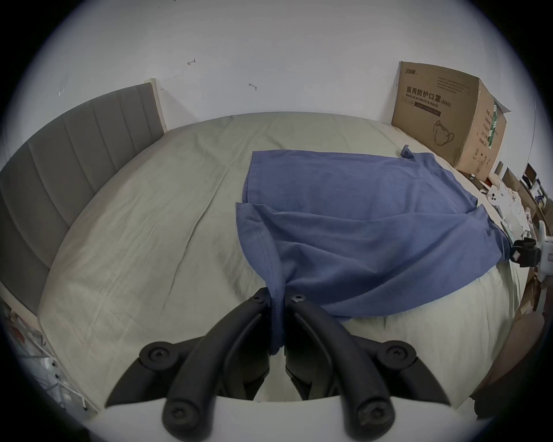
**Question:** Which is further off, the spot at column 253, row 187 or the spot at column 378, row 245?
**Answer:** the spot at column 253, row 187

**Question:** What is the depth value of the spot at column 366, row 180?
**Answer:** 27.7 cm

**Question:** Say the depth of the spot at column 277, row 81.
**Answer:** 68.1 cm

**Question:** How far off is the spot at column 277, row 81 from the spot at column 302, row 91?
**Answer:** 14.8 cm

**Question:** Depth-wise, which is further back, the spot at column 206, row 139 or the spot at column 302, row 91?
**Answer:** the spot at column 302, row 91

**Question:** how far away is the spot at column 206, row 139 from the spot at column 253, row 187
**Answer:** 37.2 cm

